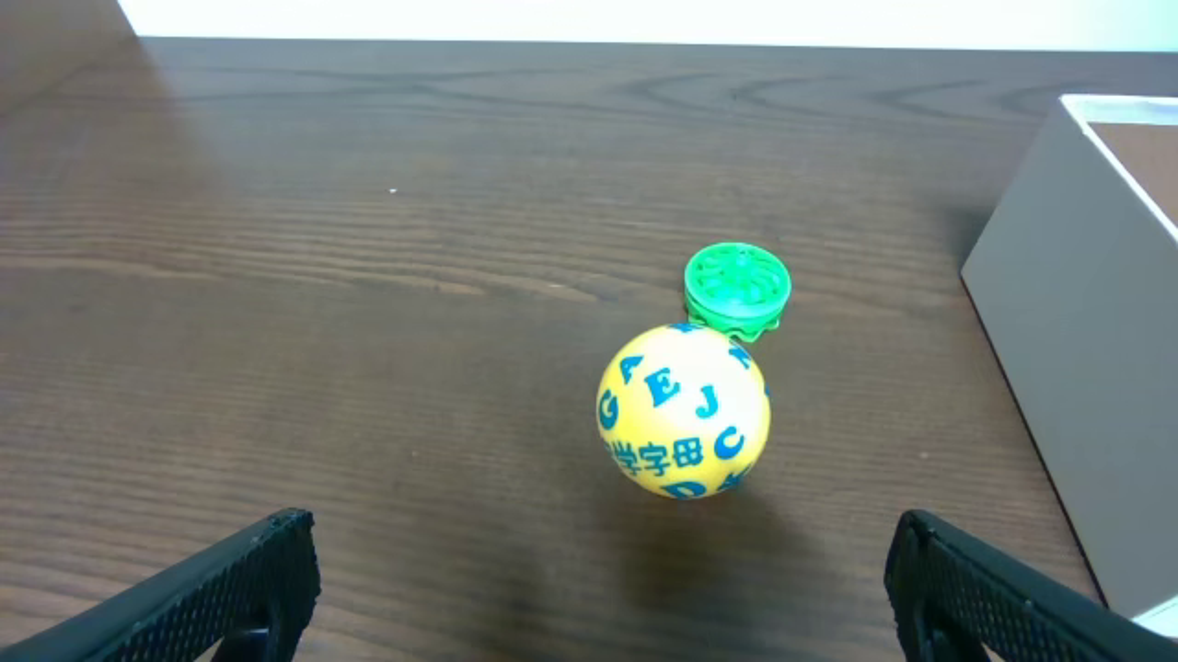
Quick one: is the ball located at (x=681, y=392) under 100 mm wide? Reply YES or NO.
YES

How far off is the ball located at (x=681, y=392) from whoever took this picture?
The camera is 20.0 cm from the ball located at (x=681, y=392).

